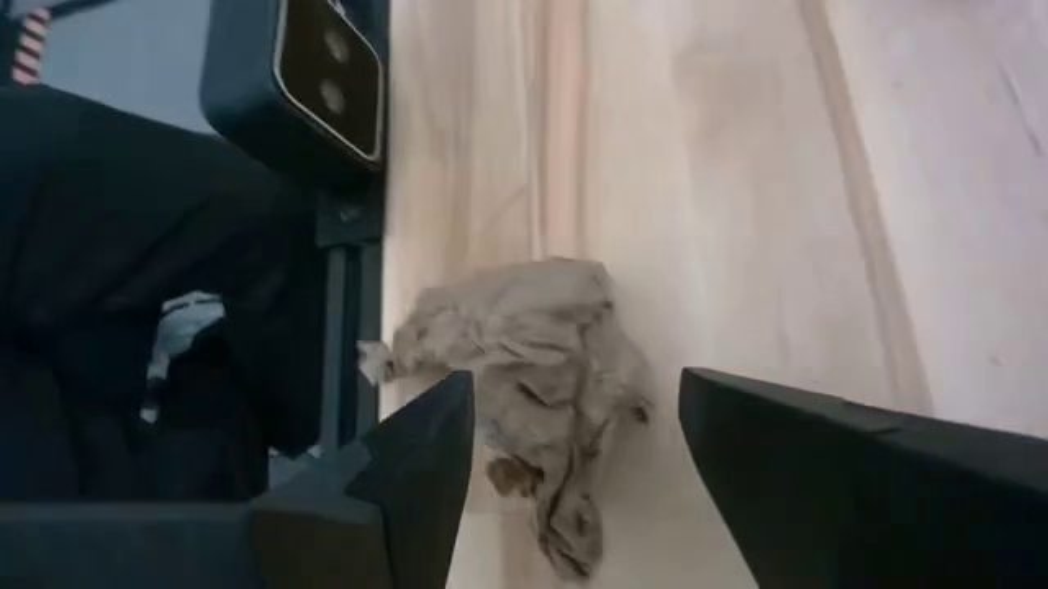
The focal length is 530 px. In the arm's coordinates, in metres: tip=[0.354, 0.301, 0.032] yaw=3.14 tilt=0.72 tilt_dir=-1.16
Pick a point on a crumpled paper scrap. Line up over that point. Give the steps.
Crumpled paper scrap: pixel (533, 385)
Where the gripper would land: (589, 393)
Error right in the image ~ -0.012 m
Error up in the image ~ 0.002 m
Image right, in the arm's axes = (cos(yaw), sin(yaw)) = (cos(3.14), sin(3.14)) = (-1.000, 0.002)
Image up, in the arm's axes = (-sin(yaw), cos(yaw)) = (-0.002, -1.000)
Move = error right * image right + error up * image up = -0.012 * (-1.000, 0.002) + 0.002 * (-0.002, -1.000) = (0.012, -0.002) m
New position = tip + move = (0.354, 0.301) + (0.012, -0.002) = (0.366, 0.299) m
Length of the move = sqrt(0.012**2 + (-0.002)**2) = 0.012 m
Lined up to begin with (within 0.02 m)? 0.012 < 0.02, so yes
